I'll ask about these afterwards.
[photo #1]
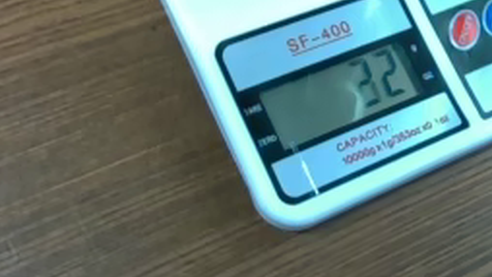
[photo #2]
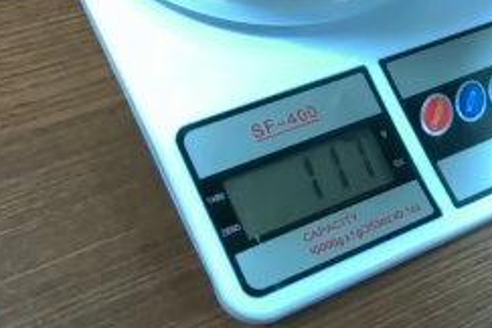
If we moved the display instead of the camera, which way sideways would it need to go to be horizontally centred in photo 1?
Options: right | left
left
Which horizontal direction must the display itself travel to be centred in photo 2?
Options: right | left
left
